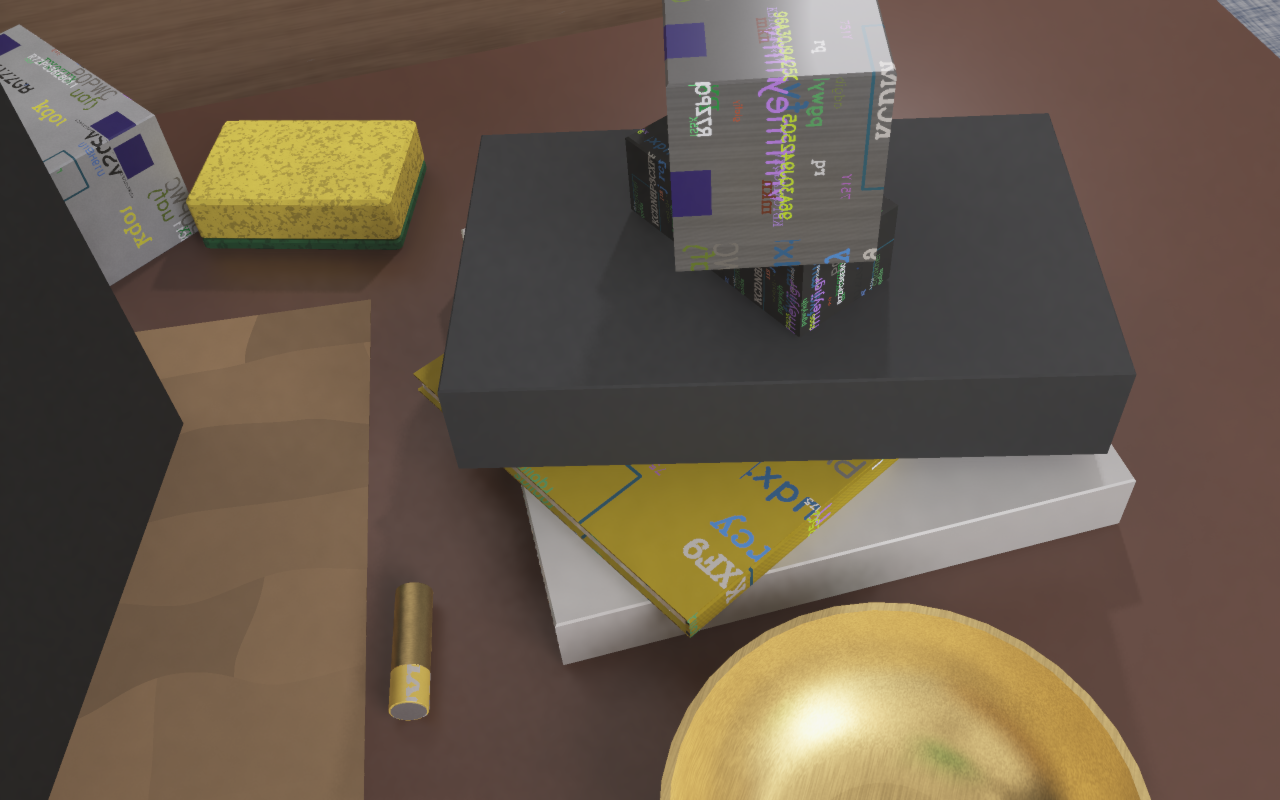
| the sponge at (309, 185) compared to the box at (776, 130), nearer | box |
| estimated depth of the battery at (411, 652) (meters) | 0.440 |
| point (890, 181) depth (meters) | 0.487 |
| line length the battery at (411, 652) to point (1000, 237) (meters) | 0.269 |
| Distance (point (890, 181), the sponge at (309, 185)) (meters) | 0.283 |
